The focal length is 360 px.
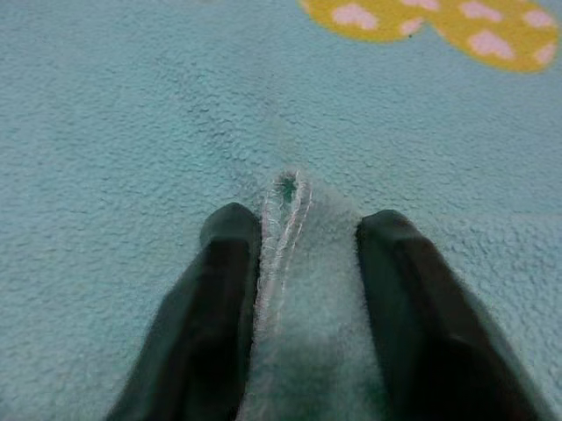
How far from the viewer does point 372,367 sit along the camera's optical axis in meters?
0.080

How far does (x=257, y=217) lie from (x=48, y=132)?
68 millimetres

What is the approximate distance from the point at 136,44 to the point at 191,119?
3.5cm

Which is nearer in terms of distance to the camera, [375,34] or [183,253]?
[183,253]

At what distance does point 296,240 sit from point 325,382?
0.117ft

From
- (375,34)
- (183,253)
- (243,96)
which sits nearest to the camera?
(183,253)

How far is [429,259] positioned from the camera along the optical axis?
0.070 meters

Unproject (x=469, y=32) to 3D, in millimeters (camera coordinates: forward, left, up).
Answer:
(159, -84, 78)

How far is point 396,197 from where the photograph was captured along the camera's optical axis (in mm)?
113

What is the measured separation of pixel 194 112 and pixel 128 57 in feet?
0.102

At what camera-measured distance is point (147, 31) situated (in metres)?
0.124

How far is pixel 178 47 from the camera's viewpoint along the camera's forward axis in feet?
0.401

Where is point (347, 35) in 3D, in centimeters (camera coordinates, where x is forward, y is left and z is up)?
(14.2, -2.6, 6.8)

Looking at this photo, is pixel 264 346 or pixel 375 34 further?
pixel 375 34

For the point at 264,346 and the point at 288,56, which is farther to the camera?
the point at 288,56

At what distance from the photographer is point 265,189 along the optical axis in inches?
4.15

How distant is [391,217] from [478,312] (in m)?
0.036

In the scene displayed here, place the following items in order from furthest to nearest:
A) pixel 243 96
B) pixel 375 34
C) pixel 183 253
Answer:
pixel 375 34 → pixel 243 96 → pixel 183 253

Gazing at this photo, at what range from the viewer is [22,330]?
82 mm

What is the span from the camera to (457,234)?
0.108 meters

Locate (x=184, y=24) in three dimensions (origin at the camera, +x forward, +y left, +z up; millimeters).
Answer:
(125, 34, 64)

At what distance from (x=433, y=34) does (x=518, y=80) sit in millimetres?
39

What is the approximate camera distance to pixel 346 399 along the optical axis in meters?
0.075
